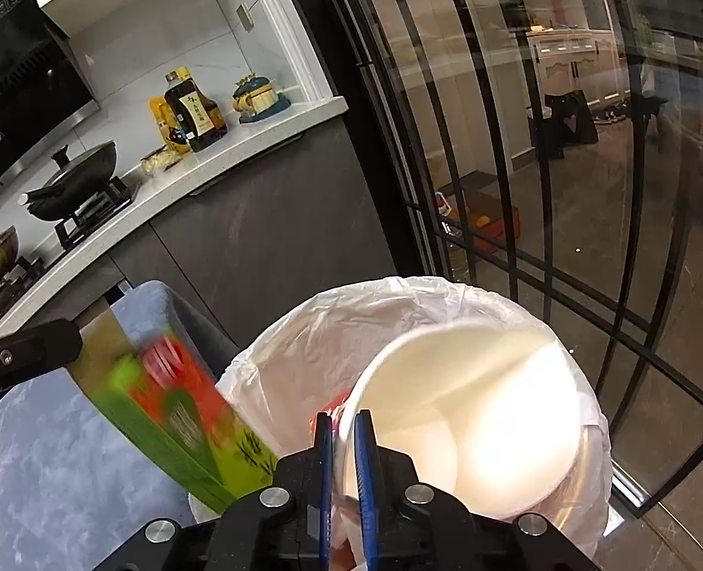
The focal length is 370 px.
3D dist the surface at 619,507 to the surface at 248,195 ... 116.6 centimetres.
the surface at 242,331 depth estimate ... 93.4 centimetres.
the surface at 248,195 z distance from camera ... 80.1 centimetres.
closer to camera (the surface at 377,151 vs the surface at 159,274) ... The surface at 159,274.
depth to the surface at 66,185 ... 70.1 centimetres.
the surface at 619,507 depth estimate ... 59.1 centimetres.
